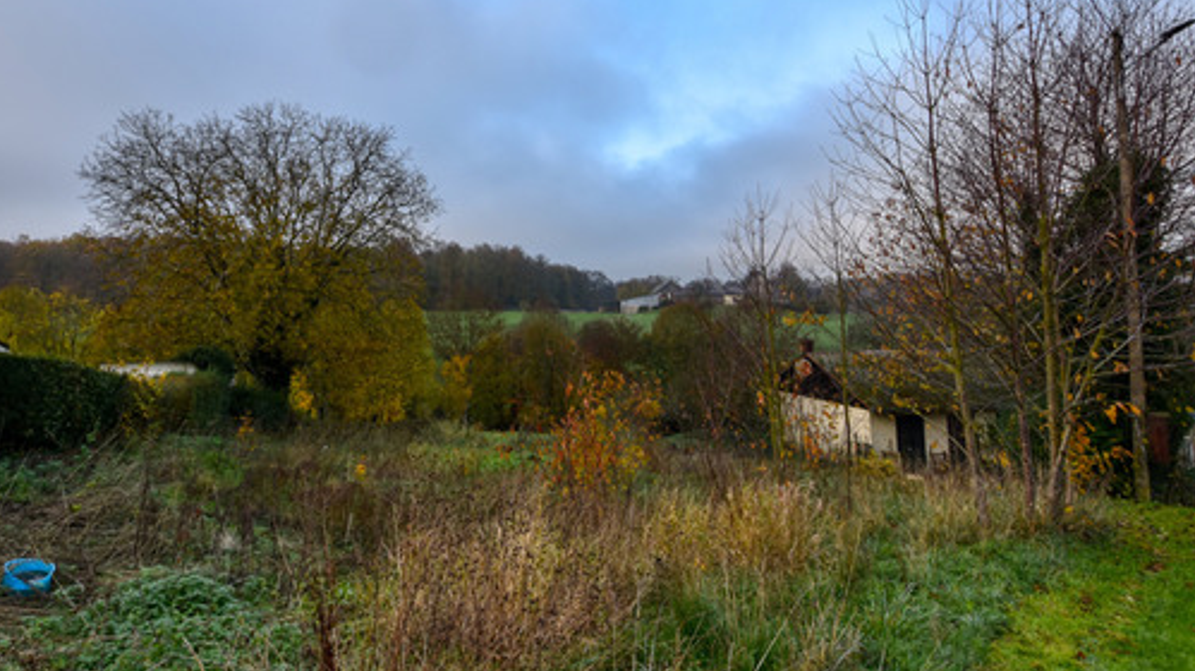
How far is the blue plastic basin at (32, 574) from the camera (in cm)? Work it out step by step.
Edge pixels: (1, 576), (55, 576)
Actual span ~ 29.0 cm
Apparent span = 55 - 1 = 54 px
Focal length ~ 690 px
Distance from the camera = focal length * actual span / apparent span = 690 * 29.0 / 54 = 370.6 cm
